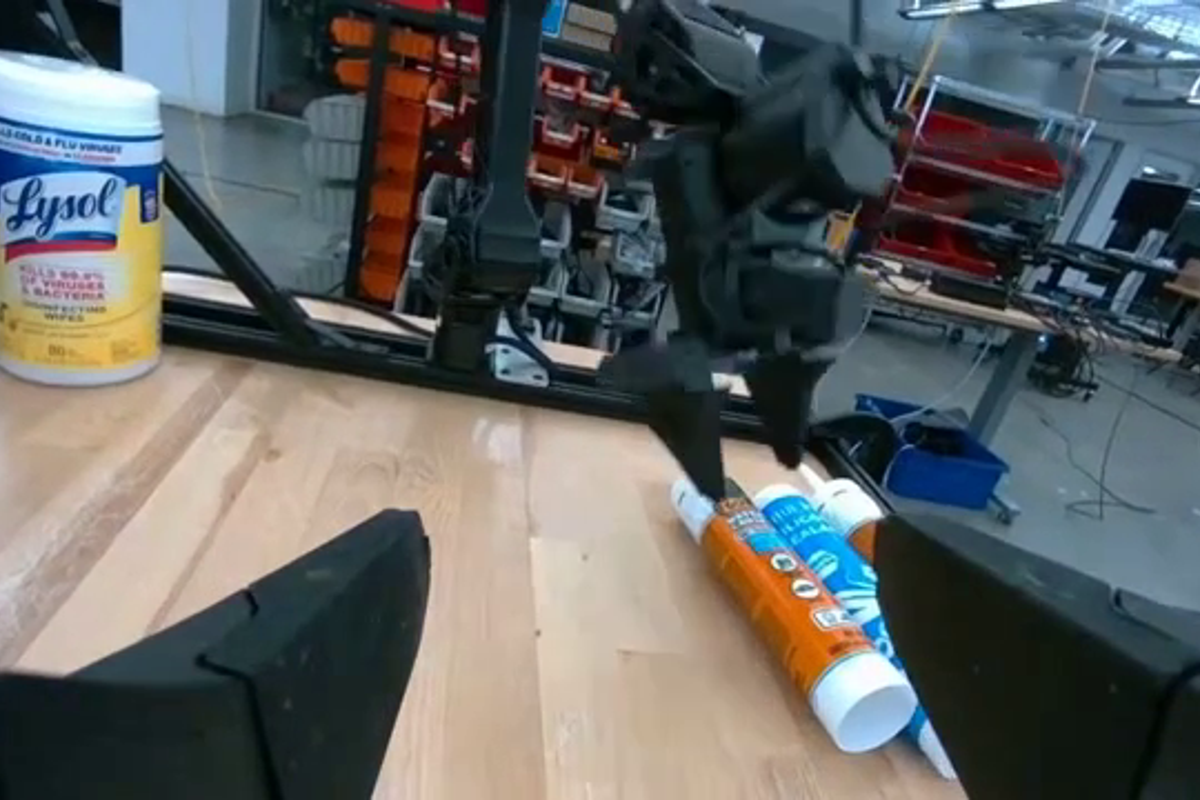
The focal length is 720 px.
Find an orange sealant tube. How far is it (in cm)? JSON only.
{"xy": [856, 690], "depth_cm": 36.0}
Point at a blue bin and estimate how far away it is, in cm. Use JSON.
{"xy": [941, 478], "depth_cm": 258.6}
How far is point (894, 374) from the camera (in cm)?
363.5
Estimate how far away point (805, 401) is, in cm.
46.0
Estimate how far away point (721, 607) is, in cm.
46.2
